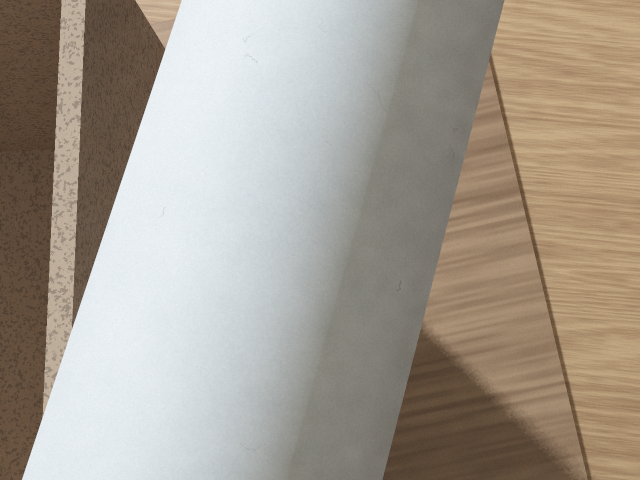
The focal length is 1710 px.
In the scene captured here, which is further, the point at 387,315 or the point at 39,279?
the point at 39,279

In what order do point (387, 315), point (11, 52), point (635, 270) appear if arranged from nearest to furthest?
point (387, 315), point (11, 52), point (635, 270)

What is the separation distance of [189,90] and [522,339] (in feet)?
1.36

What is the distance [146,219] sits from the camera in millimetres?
349

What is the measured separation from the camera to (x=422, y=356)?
756mm

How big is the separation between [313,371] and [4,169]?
496mm

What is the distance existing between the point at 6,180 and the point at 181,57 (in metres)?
0.45

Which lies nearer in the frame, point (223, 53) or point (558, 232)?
point (223, 53)

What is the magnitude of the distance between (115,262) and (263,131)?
0.133 feet

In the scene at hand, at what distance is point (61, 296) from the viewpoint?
553mm

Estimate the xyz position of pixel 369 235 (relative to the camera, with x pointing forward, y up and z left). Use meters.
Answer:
(0.347, 0.001, -0.010)

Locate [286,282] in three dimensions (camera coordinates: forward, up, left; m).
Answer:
(0.337, -0.008, 0.007)

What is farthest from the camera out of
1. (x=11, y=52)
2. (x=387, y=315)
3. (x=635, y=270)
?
(x=635, y=270)

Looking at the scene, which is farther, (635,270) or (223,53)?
(635,270)

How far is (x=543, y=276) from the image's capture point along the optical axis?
2.496 feet

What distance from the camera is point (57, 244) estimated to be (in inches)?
21.97

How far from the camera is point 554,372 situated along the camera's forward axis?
29.38 inches

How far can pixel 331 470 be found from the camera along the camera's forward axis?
1.095ft

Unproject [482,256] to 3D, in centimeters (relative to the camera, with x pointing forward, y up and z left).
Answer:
(76.4, -0.7, -7.3)

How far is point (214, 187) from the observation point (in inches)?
13.55

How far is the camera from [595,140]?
0.77 meters

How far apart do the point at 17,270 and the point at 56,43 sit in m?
0.15
